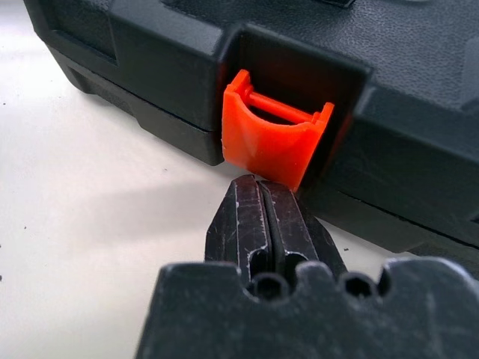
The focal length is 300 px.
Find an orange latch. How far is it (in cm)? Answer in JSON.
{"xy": [276, 143], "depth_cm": 7.2}
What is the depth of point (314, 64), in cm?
6.7
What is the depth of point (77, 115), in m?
0.13
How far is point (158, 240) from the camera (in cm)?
10.2
